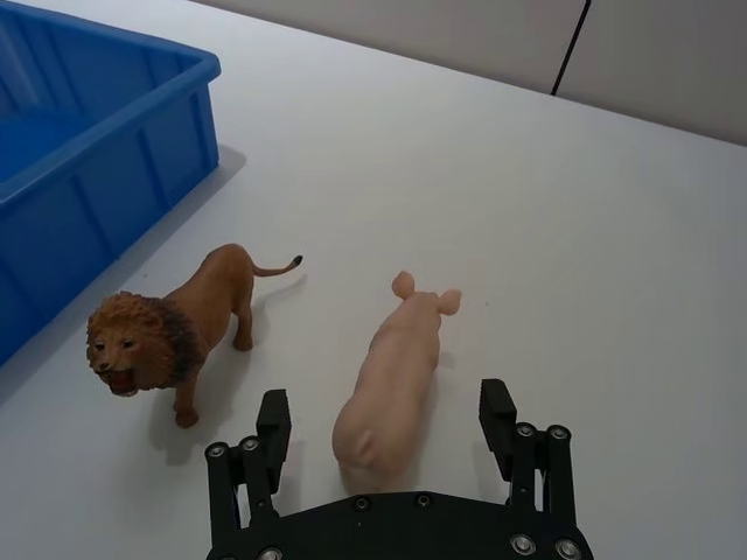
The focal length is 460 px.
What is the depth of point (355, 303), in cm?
25.1
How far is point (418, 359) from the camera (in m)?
0.188
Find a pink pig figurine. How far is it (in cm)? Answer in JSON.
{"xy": [377, 431], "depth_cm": 16.3}
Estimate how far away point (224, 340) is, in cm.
22.6
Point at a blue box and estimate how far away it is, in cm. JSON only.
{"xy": [107, 131], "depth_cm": 21.4}
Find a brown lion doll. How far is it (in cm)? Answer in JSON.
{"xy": [148, 343], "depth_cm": 14.8}
